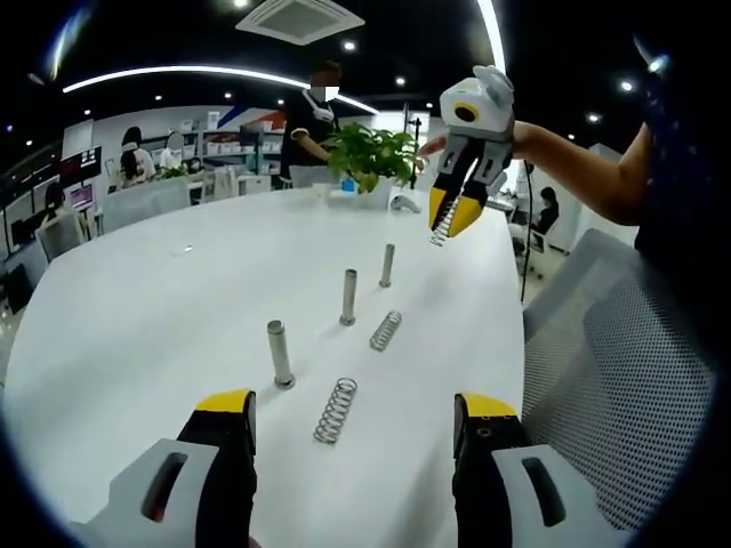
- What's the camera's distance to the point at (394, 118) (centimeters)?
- 445.9 cm.
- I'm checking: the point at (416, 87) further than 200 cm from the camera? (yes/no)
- Yes.
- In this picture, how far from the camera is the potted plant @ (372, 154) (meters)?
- 0.746 m.
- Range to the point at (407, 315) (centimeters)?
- 27.2 cm.
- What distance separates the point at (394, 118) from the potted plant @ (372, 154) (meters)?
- 4.970 m.
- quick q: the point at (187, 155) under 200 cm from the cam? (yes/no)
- No.
